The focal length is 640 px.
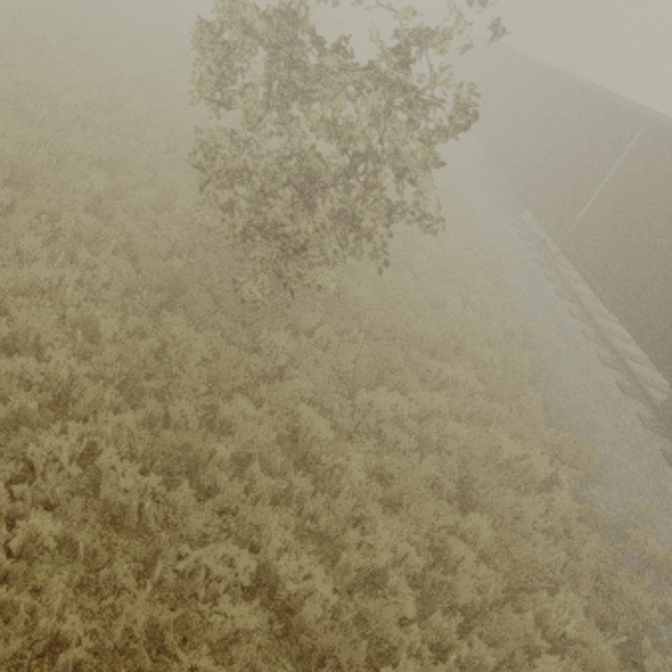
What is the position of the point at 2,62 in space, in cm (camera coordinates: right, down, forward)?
(-820, -670, 1379)

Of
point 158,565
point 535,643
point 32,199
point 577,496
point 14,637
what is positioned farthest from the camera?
point 577,496

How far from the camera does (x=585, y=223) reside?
657 inches

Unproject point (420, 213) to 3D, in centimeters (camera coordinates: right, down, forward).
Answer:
(125, -193, 990)

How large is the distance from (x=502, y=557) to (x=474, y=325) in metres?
5.70

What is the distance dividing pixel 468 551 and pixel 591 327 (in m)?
9.99

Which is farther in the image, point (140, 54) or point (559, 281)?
point (140, 54)

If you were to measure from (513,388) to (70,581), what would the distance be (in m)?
8.57

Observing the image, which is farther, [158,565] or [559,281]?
[559,281]

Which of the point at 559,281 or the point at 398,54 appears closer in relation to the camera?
the point at 398,54

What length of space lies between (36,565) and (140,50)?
19.3 metres

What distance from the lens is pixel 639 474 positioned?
39.3ft

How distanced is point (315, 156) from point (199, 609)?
19.9 ft

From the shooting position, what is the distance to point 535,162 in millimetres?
20914

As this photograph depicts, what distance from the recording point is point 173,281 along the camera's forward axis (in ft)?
32.1

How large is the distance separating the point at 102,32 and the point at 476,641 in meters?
20.7

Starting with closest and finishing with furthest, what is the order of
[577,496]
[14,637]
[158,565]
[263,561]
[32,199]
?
1. [14,637]
2. [158,565]
3. [263,561]
4. [32,199]
5. [577,496]

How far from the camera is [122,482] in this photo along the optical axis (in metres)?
6.44

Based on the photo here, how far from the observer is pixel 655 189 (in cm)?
1456

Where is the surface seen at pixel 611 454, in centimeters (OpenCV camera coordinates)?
(450, 183, 1208)

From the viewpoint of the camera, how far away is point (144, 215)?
10877 millimetres

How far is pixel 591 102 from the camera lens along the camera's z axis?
744 inches

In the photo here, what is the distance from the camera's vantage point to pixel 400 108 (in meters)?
9.91
